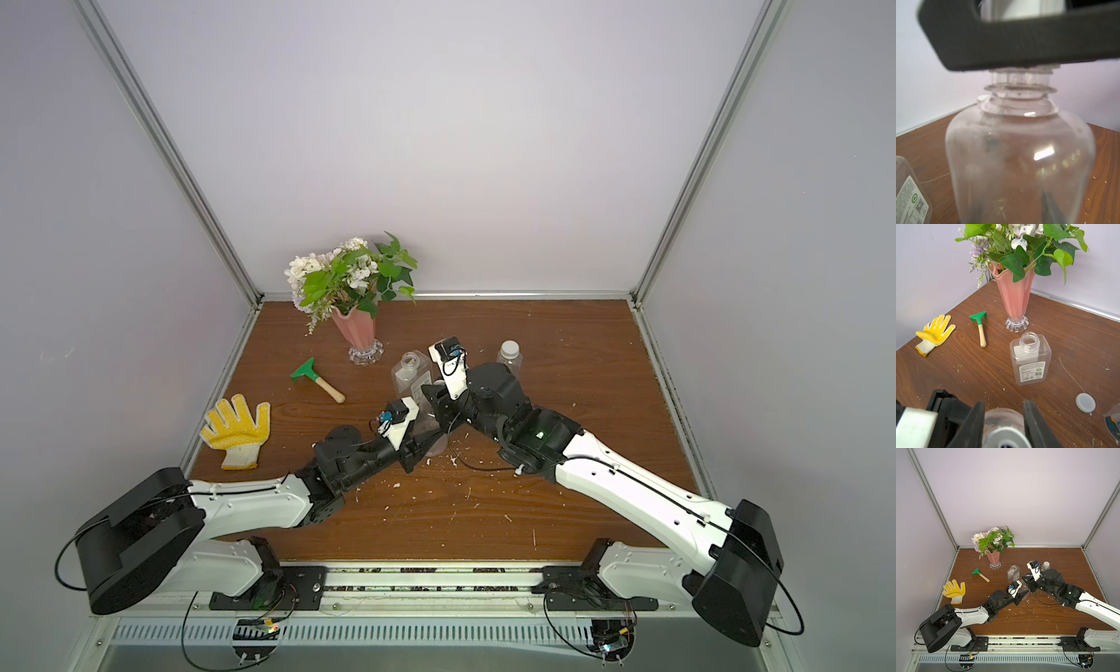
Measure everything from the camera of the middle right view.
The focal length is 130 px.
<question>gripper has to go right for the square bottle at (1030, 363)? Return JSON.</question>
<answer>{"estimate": true}</answer>
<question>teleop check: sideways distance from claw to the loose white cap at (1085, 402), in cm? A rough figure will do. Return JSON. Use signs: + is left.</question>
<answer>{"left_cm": -22}</answer>
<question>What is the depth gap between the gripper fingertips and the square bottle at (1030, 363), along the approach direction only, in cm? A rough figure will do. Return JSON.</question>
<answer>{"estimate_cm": 16}</answer>
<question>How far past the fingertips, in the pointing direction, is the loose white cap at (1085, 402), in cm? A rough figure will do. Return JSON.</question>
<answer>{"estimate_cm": 15}</answer>
